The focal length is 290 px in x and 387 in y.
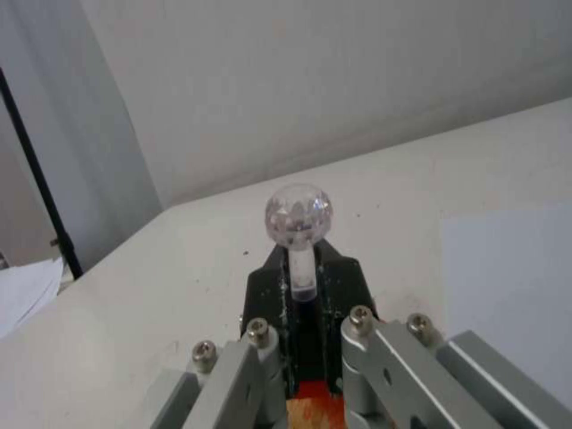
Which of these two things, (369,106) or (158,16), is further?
(158,16)

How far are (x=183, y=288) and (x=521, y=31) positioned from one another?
453mm

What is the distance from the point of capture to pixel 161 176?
665 mm

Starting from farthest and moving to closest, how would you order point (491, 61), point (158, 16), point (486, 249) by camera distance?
point (158, 16) > point (491, 61) > point (486, 249)

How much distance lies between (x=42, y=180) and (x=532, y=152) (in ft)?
2.870

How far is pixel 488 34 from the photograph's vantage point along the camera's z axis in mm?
356

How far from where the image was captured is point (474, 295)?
17.6 cm

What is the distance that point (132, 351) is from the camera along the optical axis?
25.0 cm

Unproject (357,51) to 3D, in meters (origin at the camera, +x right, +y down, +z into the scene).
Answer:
(0.104, -0.182, 0.421)

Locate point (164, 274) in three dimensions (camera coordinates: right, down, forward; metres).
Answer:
(-0.147, 0.053, 0.349)

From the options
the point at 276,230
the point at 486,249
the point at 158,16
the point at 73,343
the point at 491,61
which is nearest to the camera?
the point at 276,230

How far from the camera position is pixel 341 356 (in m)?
0.093

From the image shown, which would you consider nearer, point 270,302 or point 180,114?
point 270,302

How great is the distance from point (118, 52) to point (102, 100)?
0.365ft

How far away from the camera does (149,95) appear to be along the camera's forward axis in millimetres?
601

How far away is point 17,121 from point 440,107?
831 mm

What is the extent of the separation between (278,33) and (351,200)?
0.257 metres

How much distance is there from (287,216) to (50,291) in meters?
0.658

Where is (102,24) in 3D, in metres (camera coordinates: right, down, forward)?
(-0.380, -0.297, 0.588)

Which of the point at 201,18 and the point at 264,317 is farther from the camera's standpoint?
the point at 201,18

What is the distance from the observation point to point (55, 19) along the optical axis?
2.068ft

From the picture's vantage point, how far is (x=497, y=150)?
298 mm

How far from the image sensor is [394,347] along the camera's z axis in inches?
2.75
